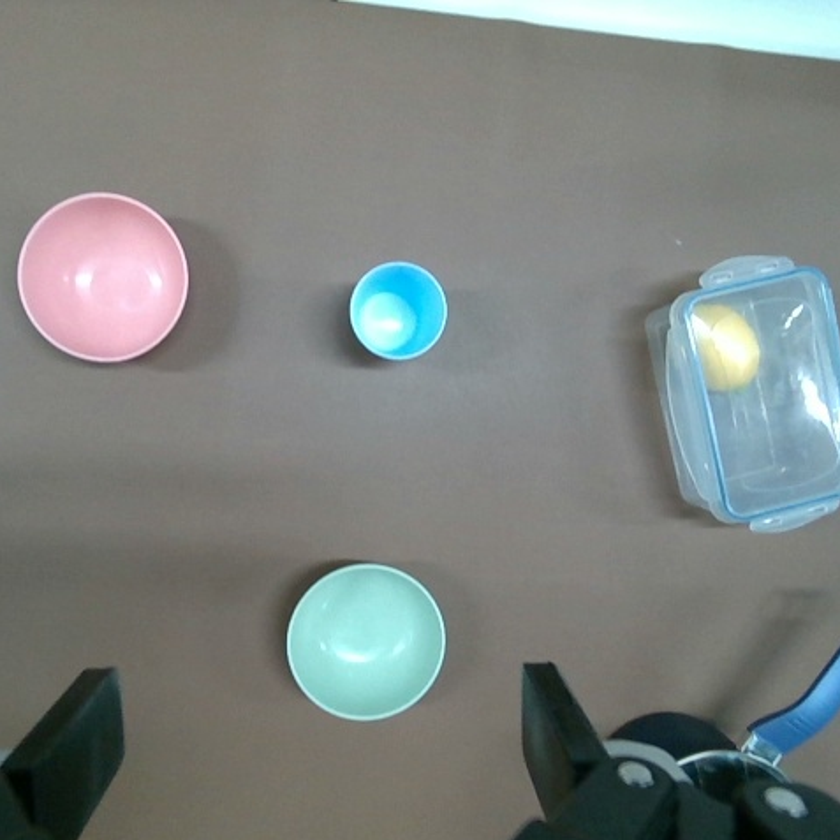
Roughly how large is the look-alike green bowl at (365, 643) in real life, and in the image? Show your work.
True span ≈ 14.2 cm
Opposite edges: (286, 642), (446, 642)
Apparent span = 446 − 286 = 160 px
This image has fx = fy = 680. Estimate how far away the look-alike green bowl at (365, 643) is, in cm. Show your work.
Distance = focal length × true span / apparent span = 680 × 14.2 / 160 = 60.4 cm
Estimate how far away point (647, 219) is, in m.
0.632
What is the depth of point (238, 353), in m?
0.609
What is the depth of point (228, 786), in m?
0.626
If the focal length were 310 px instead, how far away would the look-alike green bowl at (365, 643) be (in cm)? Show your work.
Distance = focal length × true span / apparent span = 310 × 14.2 / 160 = 27.5 cm
